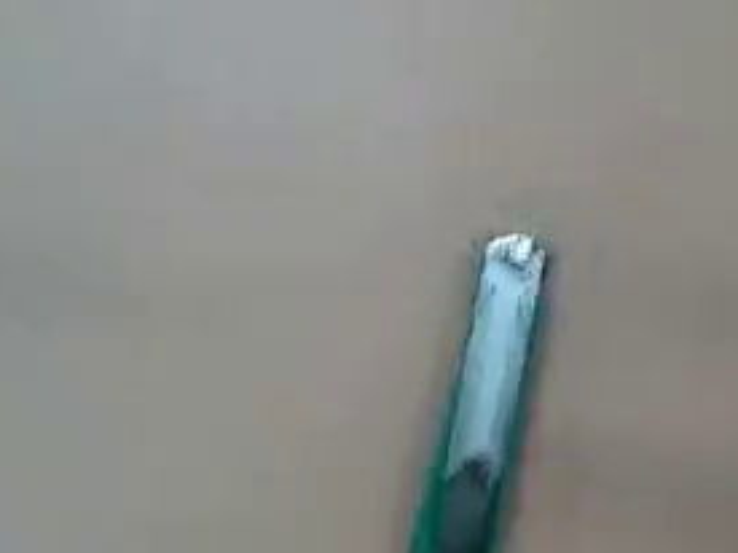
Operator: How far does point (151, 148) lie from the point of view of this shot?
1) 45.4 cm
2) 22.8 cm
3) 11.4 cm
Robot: 1)
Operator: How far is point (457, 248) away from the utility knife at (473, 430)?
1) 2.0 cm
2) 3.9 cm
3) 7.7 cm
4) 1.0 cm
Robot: 3)
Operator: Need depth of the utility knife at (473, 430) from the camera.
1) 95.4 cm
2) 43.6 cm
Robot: 2)
